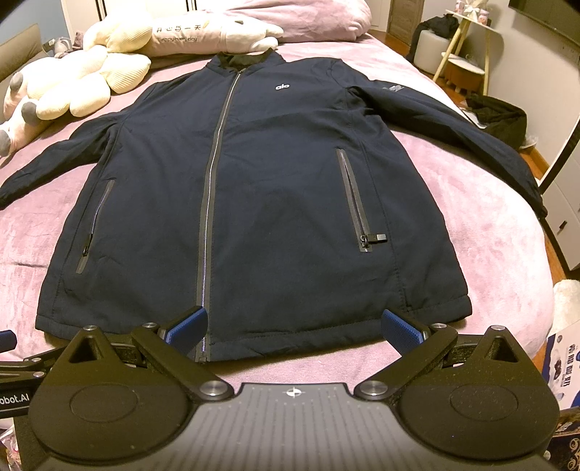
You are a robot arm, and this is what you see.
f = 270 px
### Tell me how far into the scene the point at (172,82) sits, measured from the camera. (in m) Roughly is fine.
0.52m

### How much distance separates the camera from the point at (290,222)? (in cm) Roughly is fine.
30cm

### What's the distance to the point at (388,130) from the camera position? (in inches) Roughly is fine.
15in

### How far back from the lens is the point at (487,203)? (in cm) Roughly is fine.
35cm

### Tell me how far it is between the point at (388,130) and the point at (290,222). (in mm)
234mm

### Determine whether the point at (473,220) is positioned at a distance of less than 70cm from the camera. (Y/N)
Y

